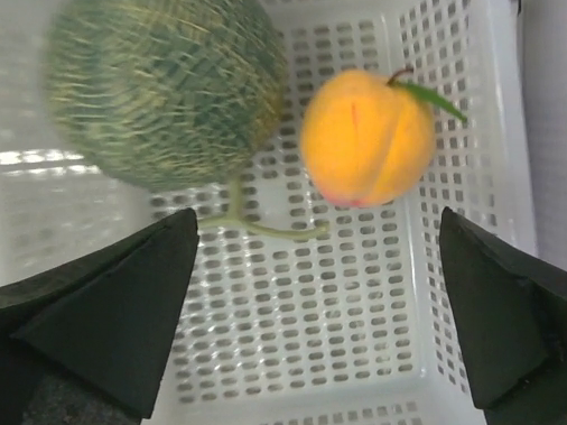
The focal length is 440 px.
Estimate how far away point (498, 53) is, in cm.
21.1
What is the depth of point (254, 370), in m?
0.311
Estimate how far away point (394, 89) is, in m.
0.242
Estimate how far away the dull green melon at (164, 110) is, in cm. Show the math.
True size ≈ 10.4 cm
Edges: (65, 134), (284, 83)
Size in the image = √((284 − 65)² + (134 − 83)²) = 225 px
Depth = focal length × true size / size in the image = 440 × 10.4 / 225 = 20.3 cm
